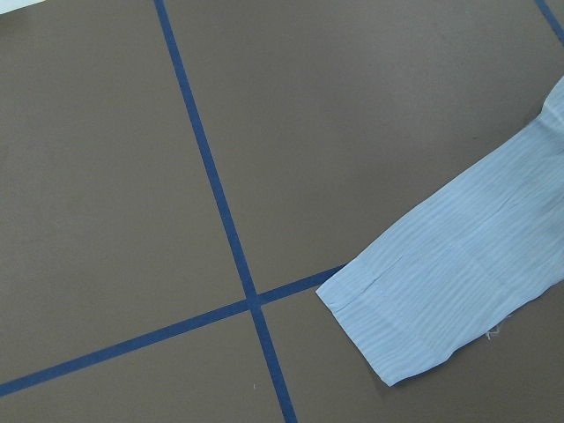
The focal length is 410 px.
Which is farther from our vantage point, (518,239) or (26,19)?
(26,19)

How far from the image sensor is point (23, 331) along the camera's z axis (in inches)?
14.26

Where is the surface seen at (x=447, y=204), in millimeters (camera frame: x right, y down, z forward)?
(155, -9, 385)

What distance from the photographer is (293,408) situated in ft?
1.119

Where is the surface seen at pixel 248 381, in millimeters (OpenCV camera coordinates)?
(-28, 142, 347)

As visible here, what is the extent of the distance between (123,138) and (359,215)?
246 mm

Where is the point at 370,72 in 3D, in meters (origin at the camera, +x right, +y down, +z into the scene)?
(0.092, -0.147, 0.428)

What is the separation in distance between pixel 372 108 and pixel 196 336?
27.6cm

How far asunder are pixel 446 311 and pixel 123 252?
11.62 inches

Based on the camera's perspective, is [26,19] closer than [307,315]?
No

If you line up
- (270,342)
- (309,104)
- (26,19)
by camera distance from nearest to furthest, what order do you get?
(270,342), (309,104), (26,19)

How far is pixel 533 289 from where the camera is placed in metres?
0.361

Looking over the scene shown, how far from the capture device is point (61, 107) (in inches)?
16.68

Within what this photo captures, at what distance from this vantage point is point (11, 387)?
35.0cm

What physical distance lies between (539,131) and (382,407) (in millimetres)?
303

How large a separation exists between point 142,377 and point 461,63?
434mm

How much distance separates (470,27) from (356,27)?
4.82 inches

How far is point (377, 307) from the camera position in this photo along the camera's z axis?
358 mm

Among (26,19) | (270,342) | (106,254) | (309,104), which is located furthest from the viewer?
(26,19)

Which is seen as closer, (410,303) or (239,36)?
(410,303)

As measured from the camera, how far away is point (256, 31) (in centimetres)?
44.5

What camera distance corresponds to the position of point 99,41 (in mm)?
445

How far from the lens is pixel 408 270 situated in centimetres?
36.9
